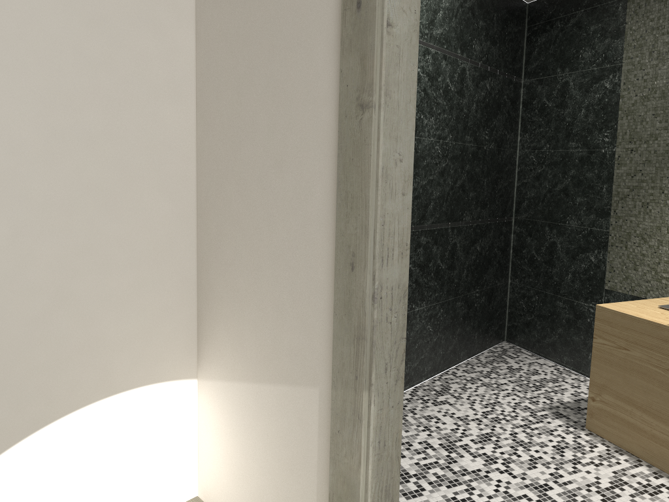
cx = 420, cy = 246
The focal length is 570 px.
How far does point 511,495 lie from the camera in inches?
101

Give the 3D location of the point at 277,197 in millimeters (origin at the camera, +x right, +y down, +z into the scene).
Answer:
(-466, -163, 1873)

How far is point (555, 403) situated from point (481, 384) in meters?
0.52

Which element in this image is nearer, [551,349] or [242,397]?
[242,397]

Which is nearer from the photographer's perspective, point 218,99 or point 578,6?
point 218,99

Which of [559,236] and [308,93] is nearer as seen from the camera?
[308,93]

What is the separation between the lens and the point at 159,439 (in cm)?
226

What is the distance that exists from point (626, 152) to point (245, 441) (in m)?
2.93

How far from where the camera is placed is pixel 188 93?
2202mm

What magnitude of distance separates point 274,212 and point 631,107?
2.73 meters

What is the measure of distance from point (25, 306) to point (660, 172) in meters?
3.31

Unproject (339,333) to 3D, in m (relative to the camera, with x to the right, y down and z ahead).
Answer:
(-0.24, 0.25, 1.67)

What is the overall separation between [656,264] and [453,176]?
1431mm

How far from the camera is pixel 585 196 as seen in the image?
4.10m

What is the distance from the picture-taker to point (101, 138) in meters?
1.95

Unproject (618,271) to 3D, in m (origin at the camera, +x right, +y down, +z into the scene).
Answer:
(1.34, 0.17, 3.85)

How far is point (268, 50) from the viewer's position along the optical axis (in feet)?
6.09

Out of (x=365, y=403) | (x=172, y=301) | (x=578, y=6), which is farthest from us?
(x=578, y=6)

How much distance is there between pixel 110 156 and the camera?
1.98 metres

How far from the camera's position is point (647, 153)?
3630 millimetres

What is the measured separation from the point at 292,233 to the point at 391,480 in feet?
2.69

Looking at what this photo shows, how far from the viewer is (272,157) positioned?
1.88m

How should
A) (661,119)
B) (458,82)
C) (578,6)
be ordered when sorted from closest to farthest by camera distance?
(661,119)
(458,82)
(578,6)
